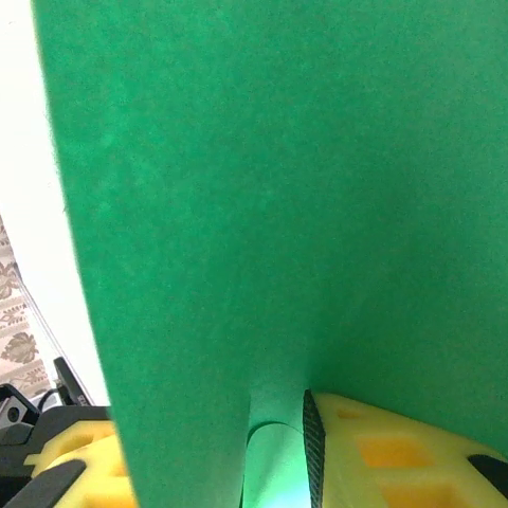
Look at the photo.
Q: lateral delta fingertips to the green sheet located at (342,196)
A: 1.0 centimeters to the right or so.
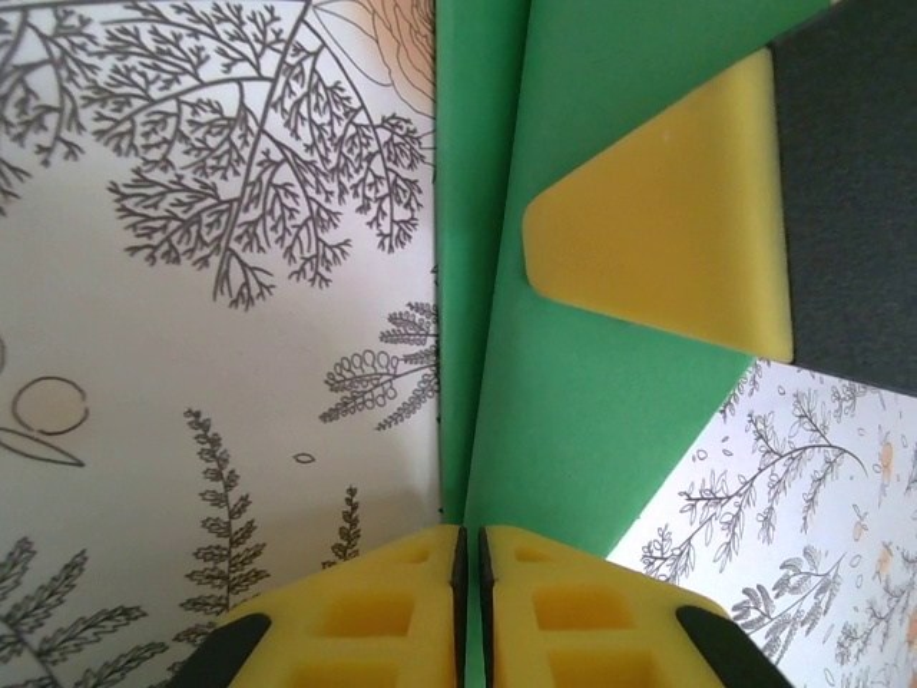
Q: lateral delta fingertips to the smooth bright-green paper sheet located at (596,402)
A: 2.0 centimeters to the right or so.
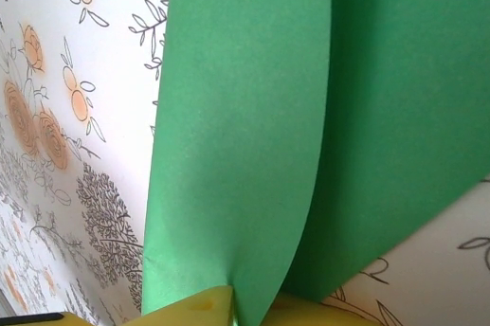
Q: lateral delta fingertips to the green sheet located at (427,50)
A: 2.4 centimeters to the right or so.
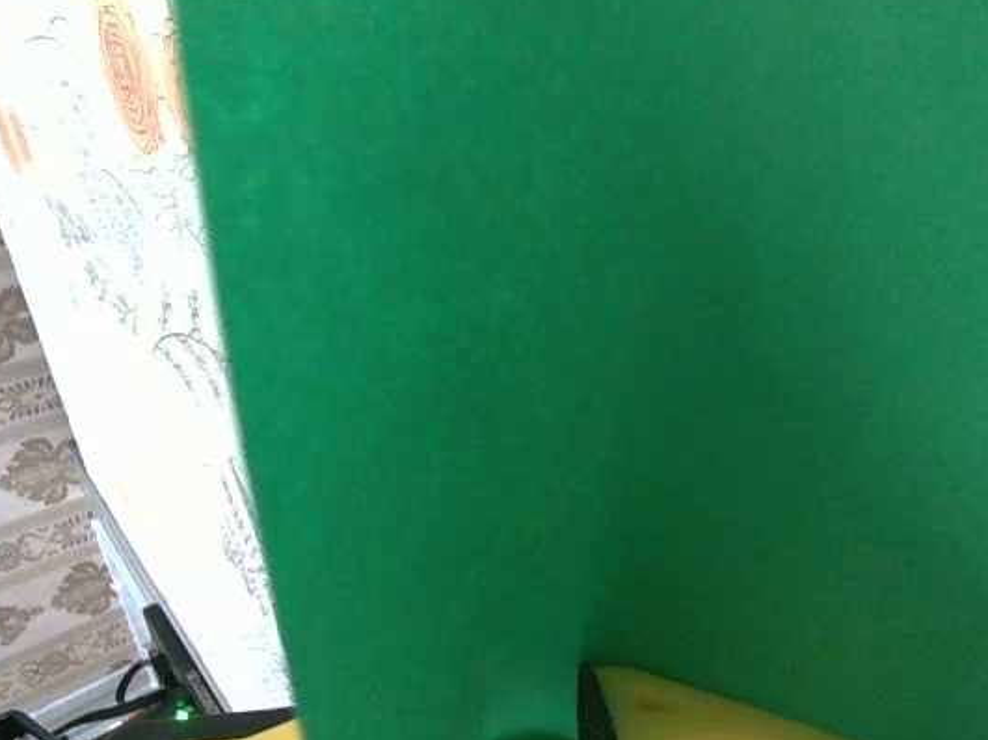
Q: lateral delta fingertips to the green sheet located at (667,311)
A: 1.2 centimeters to the right or so.
